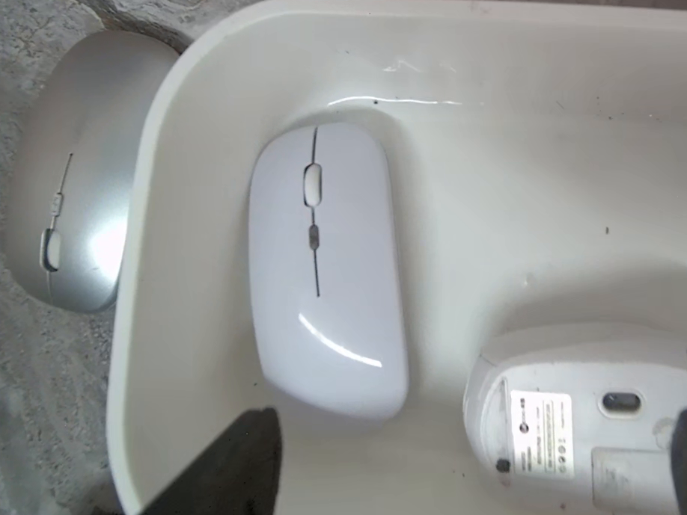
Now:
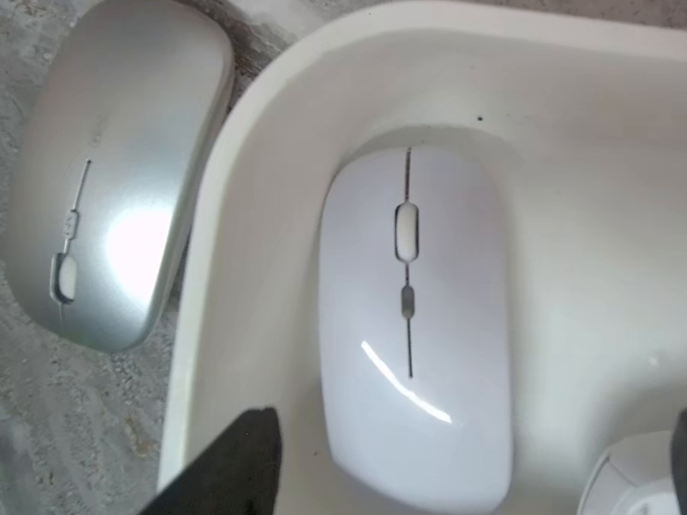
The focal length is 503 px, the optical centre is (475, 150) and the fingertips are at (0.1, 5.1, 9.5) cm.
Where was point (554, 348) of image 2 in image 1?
[443, 279]
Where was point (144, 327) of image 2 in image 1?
[114, 286]
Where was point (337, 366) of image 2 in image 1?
[264, 305]
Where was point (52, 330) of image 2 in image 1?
[41, 300]
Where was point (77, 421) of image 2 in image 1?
[62, 382]
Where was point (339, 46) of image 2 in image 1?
[232, 33]
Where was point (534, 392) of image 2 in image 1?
[427, 316]
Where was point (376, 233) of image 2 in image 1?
[289, 189]
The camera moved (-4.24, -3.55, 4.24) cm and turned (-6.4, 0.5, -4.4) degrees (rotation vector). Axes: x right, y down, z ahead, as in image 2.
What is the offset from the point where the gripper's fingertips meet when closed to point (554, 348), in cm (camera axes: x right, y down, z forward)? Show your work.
Same point in image 1: (443, 279)
Lens distortion: small
Corrected for the turn = (443, 279) rotated by (6.4, -0.5, 4.4) degrees = (432, 218)
Disparity in y = 218 - 348 = -130 px
Pixels from centre = 218 - 150 = 68 px
Depth = (focal length * move down - pixels from centre * move ahead) / disparity = (503 * (-3.55) - 68 * 4.24) / (-130) = (-1785.65 - 288.32) / (-130) = -2073.97 / (-130) = 16.0 cm
Right of the camera ~ 2.5 cm
Down from the camera ~ 5.9 cm
From the fingertips = (right, down, depth) - fingertips = (2.5, 5.9, 16.0) - (0.1, 5.1, 9.5) = (2.4, 0.8, 6.5) cm
Would closing now pinch that exact spot? no
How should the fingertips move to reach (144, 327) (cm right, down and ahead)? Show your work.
Same point in image 1: (114, 286)
Lens distortion: small
Corrected for the turn = (114, 286) rotated by (6.4, -0.5, 4.4) degrees = (108, 200)
Disparity in y = 200 - 327 = -127 px
Pixels from centre = 200 - 150 = 50 px
Depth = (focal length * move down - pixels from centre * move ahead) / disparity = (503 * (-3.55) - 50 * 4.24) / (-127) = (-1785.65 - 212) / (-127) = -1997.65 / (-127) = 15.7 cm
Right of the camera ~ -10.3 cm
Down from the camera ~ 5.2 cm
From the fingertips = (right, down, depth) - fingertips = (-10.3, 5.2, 15.7) - (0.1, 5.1, 9.5) = (-10.4, 0.1, 6.2) cm
Would closing now pinch that exact spot? no
